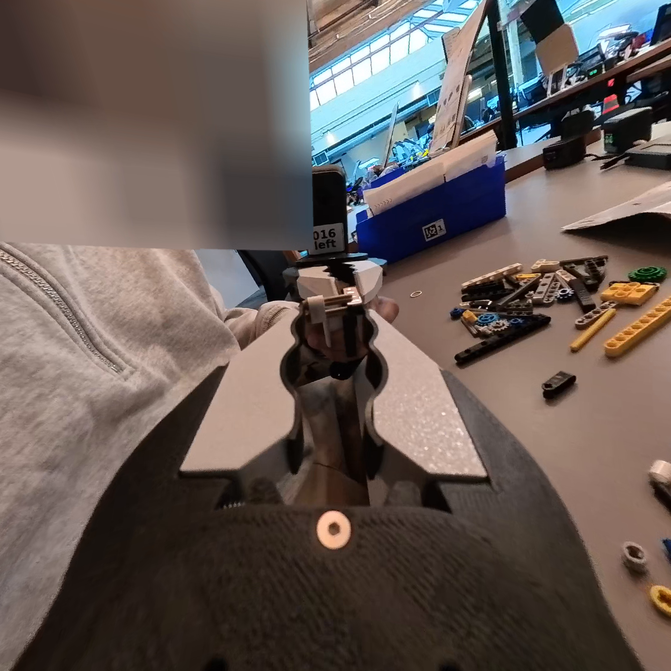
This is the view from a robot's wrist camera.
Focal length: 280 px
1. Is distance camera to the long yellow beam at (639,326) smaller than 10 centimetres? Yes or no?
No.
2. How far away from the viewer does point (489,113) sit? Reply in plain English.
The camera is 410.5 centimetres from point (489,113).
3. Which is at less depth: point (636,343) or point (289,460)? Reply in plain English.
Pretty sure it's point (289,460).
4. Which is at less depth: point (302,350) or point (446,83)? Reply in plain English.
Point (302,350) is nearer the lens.
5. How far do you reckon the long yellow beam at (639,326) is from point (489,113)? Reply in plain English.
Looks like 546.0 centimetres.
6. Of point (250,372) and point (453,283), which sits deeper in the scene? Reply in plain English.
Point (453,283) is the more distant one.
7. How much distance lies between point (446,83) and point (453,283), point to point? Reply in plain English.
That's roughly 135.4 centimetres.
